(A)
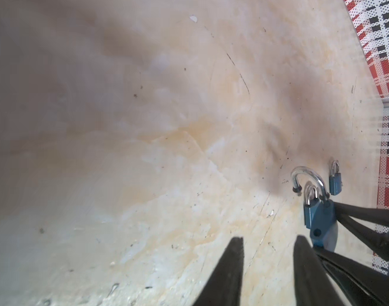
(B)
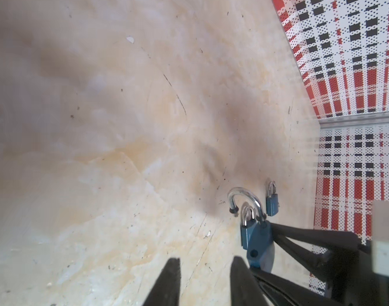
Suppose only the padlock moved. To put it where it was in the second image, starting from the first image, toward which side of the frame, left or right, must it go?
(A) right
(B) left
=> (B)
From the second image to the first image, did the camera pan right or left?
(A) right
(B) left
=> (B)
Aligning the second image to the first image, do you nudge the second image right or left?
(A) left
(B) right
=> (B)
